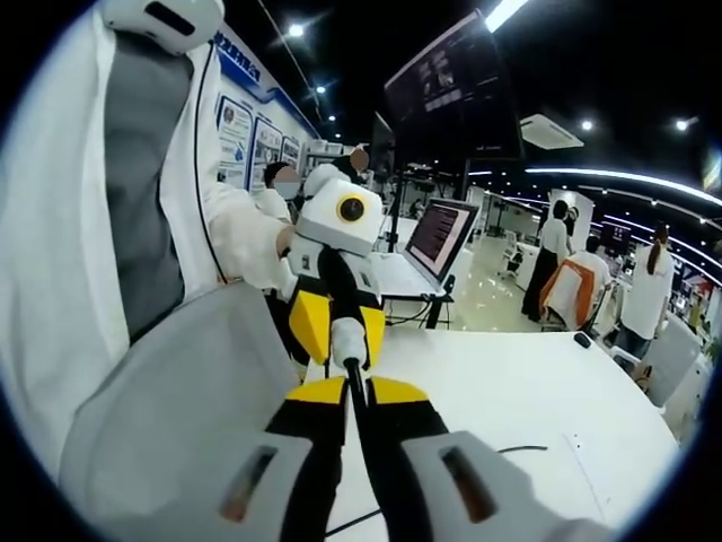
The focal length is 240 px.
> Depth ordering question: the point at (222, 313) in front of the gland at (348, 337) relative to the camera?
No.
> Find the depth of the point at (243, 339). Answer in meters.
0.313
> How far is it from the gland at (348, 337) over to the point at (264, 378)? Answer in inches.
11.0
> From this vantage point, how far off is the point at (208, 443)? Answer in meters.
0.188
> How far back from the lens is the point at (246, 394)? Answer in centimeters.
28.6
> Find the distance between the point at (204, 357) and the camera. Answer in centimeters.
23.5
